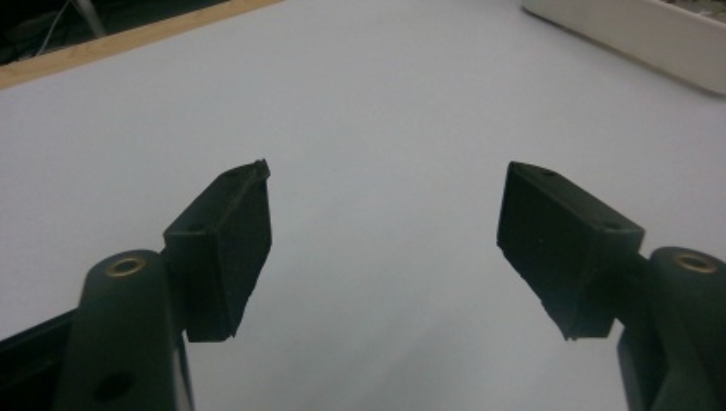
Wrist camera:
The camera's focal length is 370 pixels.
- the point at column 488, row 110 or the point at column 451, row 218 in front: The point at column 451, row 218
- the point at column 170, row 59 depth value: 0.31 metres
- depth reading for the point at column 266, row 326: 0.17 metres
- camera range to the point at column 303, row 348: 0.17 metres
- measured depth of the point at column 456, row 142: 0.26 metres
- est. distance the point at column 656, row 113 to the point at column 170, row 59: 0.39 metres
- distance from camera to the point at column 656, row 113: 0.29 metres
